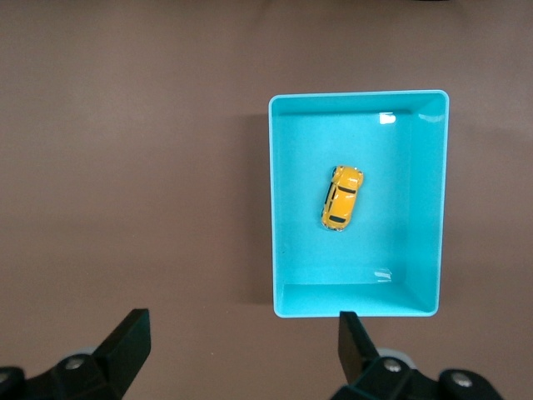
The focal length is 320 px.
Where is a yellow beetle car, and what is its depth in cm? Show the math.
Pixel: (341, 199)
Edge pixels: (333, 229), (351, 166)
Size in pixels = √((351 - 333)² + (229 - 166)²) = 66 px
Actual size ≈ 10.7 cm
Distance = focal length · actual size / size in pixels = 320 · 10.7 / 66 = 51.9 cm
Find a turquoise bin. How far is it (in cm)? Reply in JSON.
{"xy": [274, 209], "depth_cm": 45.2}
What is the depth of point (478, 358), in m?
0.578
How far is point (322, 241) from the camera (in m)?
0.563
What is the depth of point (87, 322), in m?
0.603
